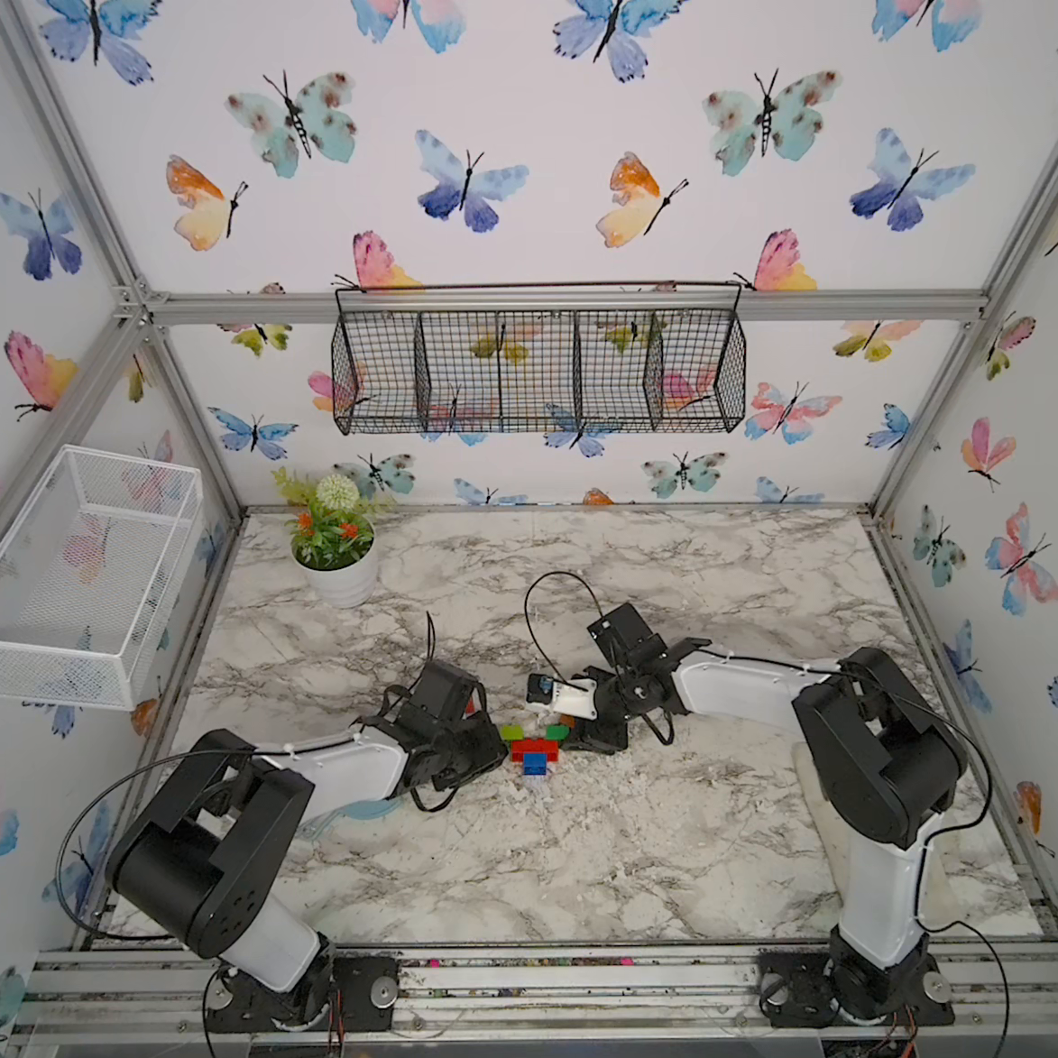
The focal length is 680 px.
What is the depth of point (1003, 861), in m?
0.849
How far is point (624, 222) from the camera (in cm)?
89.1
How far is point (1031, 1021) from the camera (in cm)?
74.2
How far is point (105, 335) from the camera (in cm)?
90.1
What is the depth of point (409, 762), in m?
0.674
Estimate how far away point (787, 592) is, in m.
1.115
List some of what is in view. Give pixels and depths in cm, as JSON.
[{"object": "black wire basket", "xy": [548, 355], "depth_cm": 99.0}, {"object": "white mesh basket", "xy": [86, 580], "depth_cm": 88.4}, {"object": "aluminium base rail", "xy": [1016, 989], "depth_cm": 77.0}, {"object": "white flower pot", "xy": [343, 585], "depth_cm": 104.6}, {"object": "green artificial plant", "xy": [332, 527], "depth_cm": 98.8}]
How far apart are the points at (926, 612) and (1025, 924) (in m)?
0.496
